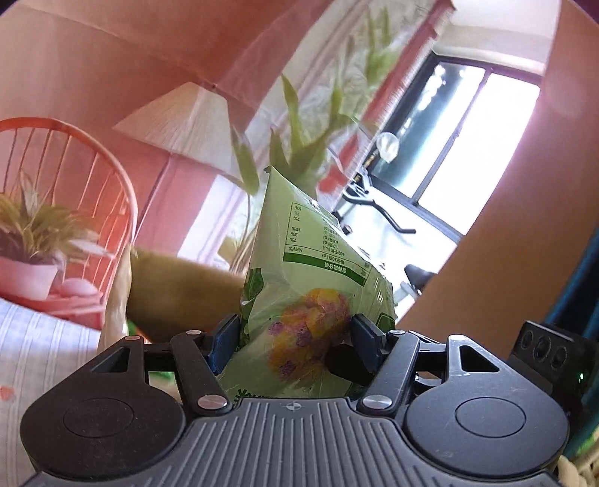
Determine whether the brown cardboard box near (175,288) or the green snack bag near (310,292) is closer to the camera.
The green snack bag.
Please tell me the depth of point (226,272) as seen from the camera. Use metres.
Roughly 0.382 m.
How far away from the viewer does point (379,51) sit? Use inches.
Roughly 20.6 in.
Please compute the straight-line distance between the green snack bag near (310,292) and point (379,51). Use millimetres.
Roughly 679 mm.
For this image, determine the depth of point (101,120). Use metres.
Roughly 0.300 m.
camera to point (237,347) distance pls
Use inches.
Roughly 4.7 in.
